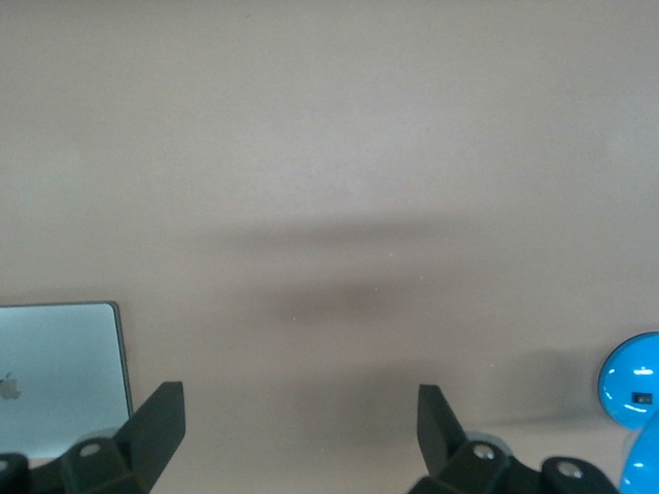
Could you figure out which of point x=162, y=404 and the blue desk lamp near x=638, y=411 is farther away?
the blue desk lamp near x=638, y=411
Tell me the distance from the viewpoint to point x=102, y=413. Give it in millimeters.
527 mm
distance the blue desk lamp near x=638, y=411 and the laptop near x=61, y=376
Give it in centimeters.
76.4 cm
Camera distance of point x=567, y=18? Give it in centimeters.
46.4 cm
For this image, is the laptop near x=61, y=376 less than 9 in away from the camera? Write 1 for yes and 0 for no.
0
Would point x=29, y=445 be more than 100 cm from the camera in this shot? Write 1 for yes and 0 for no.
0
